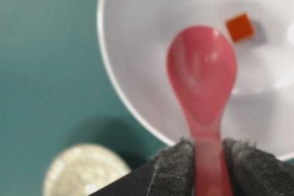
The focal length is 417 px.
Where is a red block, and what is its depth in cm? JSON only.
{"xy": [239, 26], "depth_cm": 25.6}
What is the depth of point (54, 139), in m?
0.303
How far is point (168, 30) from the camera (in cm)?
26.4
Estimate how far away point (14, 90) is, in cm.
30.6
